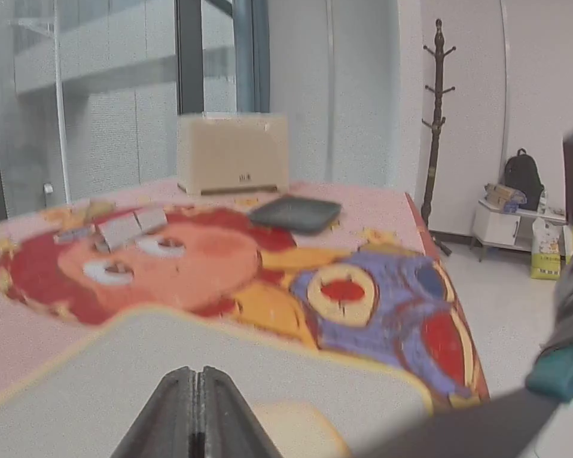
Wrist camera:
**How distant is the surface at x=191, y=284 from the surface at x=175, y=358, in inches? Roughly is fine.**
about 4 inches

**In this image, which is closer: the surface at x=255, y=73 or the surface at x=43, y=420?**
the surface at x=43, y=420

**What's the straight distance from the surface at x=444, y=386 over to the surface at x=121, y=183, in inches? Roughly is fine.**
about 64 inches

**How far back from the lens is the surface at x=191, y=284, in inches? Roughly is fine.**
about 10 inches

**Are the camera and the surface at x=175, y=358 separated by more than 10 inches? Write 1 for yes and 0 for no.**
0

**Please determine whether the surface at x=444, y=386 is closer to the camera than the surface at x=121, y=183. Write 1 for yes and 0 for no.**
1

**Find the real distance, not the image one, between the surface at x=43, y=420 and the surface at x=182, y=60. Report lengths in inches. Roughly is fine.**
about 85 inches

